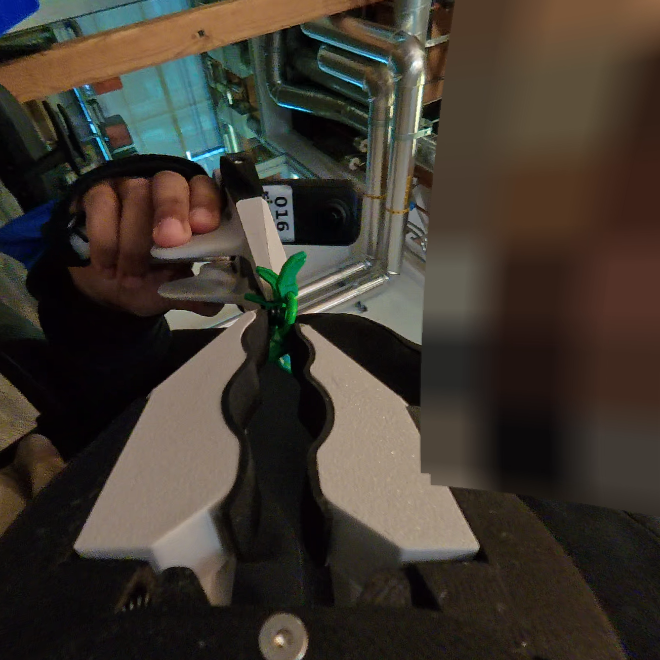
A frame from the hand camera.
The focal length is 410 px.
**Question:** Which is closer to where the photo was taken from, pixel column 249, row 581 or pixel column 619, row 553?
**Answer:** Pixel column 249, row 581

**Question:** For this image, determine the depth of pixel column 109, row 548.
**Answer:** Approximately 2.3 in

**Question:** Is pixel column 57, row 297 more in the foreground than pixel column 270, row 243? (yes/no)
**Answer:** No

